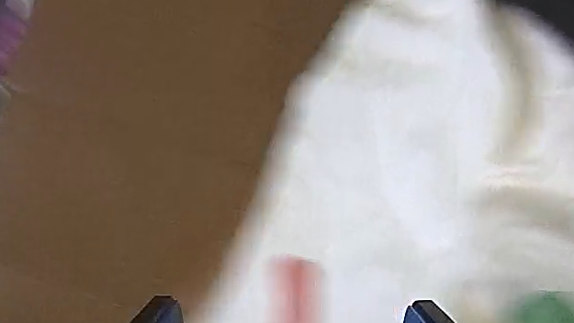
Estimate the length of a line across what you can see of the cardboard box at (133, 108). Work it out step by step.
True span ~ 20.6 cm
Edge pixels: (21, 49), (258, 175)
Apparent span = sqrt((258 - 21)**2 + (175 - 49)**2) = 268 px
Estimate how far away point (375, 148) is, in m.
0.348
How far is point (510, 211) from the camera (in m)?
0.235
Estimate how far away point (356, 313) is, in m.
0.322
